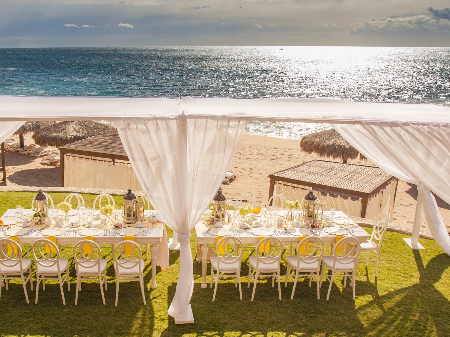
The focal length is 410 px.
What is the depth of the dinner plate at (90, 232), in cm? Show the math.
Endpoints: (78, 231), (102, 231)
Actual size ≈ 33.2 cm
Size in the image = 102 - 78 = 24 px
Depth = focal length · actual size / size in the image = 410 · 33.2 / 24 = 567.2 cm
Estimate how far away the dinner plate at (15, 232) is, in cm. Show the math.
Endpoints: (4, 232), (28, 231)
Actual size ≈ 32.6 cm
Size in the image = √((28 - 4)² + (232 - 231)²) = 24 px
Depth = focal length · actual size / size in the image = 410 · 32.6 / 24 = 556.9 cm
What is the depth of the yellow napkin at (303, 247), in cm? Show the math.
Endpoints: (303, 235), (303, 255)
Actual size ≈ 26.6 cm
Size in the image = 255 - 235 = 20 px
Depth = focal length · actual size / size in the image = 410 · 26.6 / 20 = 545.3 cm
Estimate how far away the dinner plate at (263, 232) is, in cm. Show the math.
Endpoints: (251, 230), (272, 233)
Actual size ≈ 29.1 cm
Size in the image = √((272 - 251)² + (233 - 230)²) = 21 px
Depth = focal length · actual size / size in the image = 410 · 29.1 / 21 = 568.1 cm
